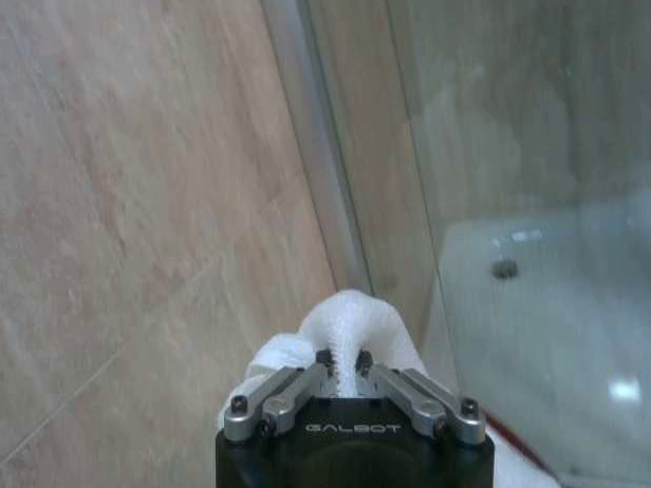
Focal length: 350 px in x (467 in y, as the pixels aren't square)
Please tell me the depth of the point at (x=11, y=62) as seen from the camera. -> 18.4 centimeters.
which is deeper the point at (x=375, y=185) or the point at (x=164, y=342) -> The point at (x=375, y=185).
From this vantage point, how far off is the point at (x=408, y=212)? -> 45.1 centimeters.
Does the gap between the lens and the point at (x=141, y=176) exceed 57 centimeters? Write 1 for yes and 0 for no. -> 0
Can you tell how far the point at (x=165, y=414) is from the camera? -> 24.5 centimeters.
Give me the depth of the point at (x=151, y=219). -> 24.7 centimeters.
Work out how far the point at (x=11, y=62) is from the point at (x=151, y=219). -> 9.7 centimeters.
